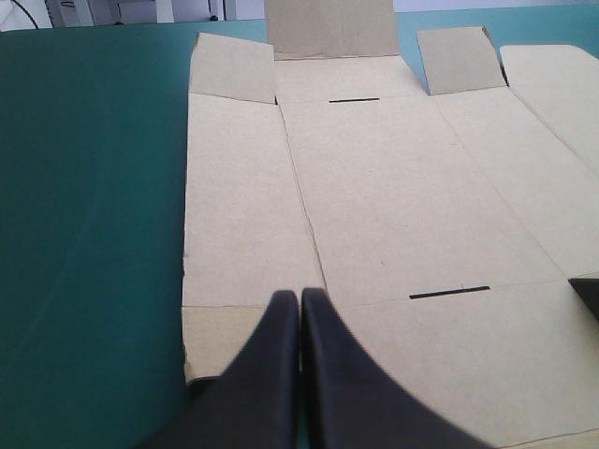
[request] Who is nearer to the camera, the box at pixel <374, 187> or the point at <77, 356>?
Options: the point at <77, 356> | the box at pixel <374, 187>
[reply] the point at <77, 356>
[request] which one is more distant the point at <299, 65> or the point at <87, 233>
Options: the point at <87, 233> | the point at <299, 65>
[reply] the point at <299, 65>
[request] I'd like the distance from the camera to the point at <521, 233>.
Options: 703 mm | 1372 mm | 360 mm
[reply] 360 mm
[request] Would the point at <323, 371> be more than 100 mm from the camera in this shot?
Options: Yes | No
[reply] No
[request] quick q: the point at <182, 72> under 1000 mm from the cam?
Options: Yes | No
[reply] Yes
[request] Distance of the point at <77, 356> relative to the box at pixel <374, 187>?
Options: 126 mm | 250 mm | 496 mm | 983 mm
[reply] 250 mm
[request] From the viewpoint of this shot, is the point at <535, 113> under 1000 mm away?
Options: No | Yes
[reply] Yes
